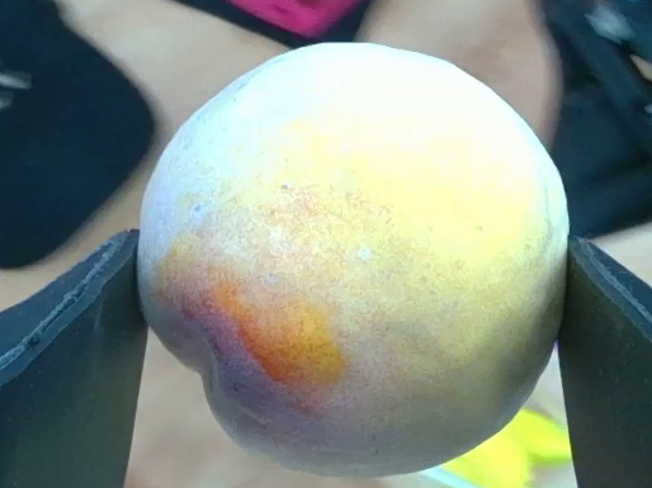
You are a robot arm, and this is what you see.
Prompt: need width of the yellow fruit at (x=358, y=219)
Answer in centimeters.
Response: 6.6 centimeters

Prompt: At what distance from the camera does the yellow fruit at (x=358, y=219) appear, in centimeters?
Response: Depth: 11.6 centimeters.

